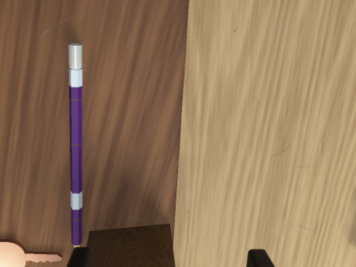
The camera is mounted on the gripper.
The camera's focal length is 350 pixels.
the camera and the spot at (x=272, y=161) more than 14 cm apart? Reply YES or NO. YES
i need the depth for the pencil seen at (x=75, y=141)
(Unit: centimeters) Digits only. 19.9
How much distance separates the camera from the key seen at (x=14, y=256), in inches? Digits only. 9.1
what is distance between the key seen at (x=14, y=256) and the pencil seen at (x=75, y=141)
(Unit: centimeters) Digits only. 10.0
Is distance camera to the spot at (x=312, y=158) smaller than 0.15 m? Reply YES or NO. NO
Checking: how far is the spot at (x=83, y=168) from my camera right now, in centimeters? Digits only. 21.4
